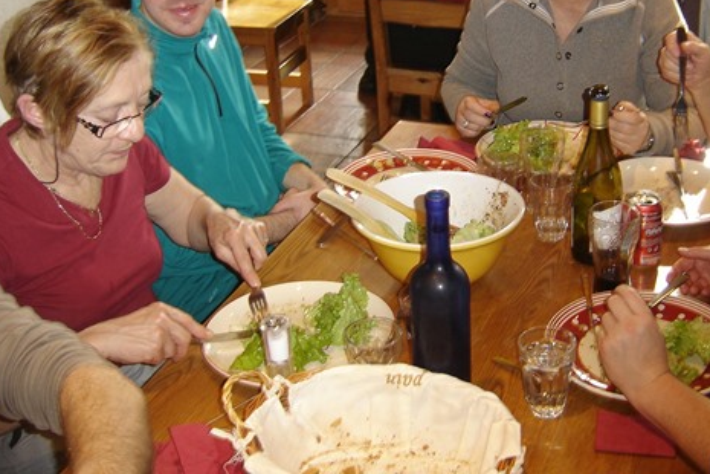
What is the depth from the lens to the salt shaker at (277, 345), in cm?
146.0
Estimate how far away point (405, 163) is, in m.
2.232
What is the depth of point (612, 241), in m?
1.741
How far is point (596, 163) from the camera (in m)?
1.939
